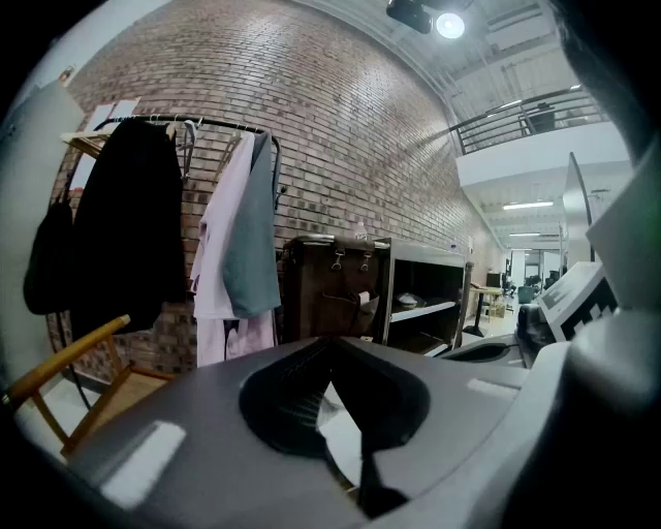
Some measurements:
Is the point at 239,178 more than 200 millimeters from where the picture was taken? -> yes
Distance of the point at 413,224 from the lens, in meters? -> about 1.381 meters
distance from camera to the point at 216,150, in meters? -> about 0.604 meters
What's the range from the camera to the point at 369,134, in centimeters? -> about 109.4 centimeters
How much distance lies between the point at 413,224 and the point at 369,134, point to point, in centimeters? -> about 91.5 centimeters
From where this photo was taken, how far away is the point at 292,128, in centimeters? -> about 79.4 centimeters
